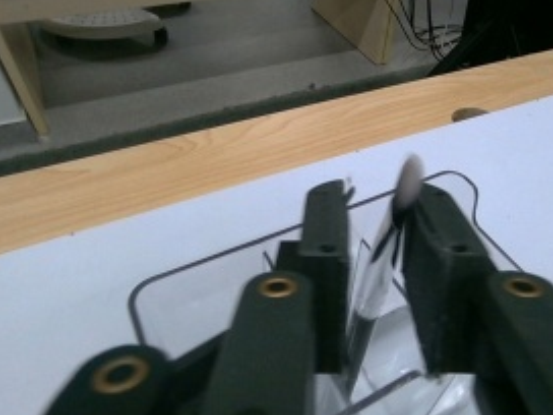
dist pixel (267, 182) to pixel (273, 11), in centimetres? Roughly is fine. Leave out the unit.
190
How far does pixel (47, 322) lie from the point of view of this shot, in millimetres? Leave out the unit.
242
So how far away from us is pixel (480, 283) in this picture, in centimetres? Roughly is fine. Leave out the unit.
7
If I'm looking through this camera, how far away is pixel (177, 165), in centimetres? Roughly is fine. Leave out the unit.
35
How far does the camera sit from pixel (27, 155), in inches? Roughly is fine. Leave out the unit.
51
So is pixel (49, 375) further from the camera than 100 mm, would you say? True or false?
true
